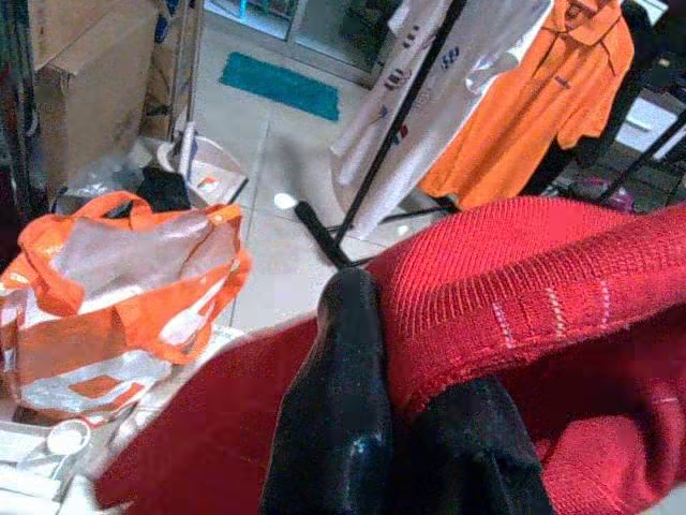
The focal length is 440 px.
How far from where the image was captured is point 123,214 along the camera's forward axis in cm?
67.9

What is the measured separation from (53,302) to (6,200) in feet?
0.726

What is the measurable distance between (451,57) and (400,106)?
0.142 metres

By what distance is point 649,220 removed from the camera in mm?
67

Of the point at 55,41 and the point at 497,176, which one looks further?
the point at 497,176

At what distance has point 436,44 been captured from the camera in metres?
0.853

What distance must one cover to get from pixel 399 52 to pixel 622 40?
0.576 meters

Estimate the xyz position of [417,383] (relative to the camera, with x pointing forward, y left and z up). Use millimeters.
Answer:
(59, -10, -17)

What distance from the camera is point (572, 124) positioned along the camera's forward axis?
3.932 feet

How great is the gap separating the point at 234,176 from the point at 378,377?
4.153 feet

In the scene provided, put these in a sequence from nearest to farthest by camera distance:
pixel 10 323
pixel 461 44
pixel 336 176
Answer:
pixel 10 323
pixel 461 44
pixel 336 176

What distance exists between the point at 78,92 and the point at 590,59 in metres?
1.144

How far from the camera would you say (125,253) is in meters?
0.688

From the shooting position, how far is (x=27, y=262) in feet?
1.846

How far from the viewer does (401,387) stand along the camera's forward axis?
61 mm

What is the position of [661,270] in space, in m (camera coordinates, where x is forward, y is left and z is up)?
(0.062, -0.045, -0.002)

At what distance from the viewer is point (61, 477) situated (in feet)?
2.079

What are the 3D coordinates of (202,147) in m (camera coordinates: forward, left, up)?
(1.224, 0.406, 0.311)

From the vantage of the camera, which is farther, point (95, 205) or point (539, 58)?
point (539, 58)

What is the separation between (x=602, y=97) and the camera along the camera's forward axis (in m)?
1.134

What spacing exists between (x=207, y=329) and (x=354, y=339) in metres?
0.757

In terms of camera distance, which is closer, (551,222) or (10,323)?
(551,222)

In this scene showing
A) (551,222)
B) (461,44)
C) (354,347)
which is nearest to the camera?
(354,347)
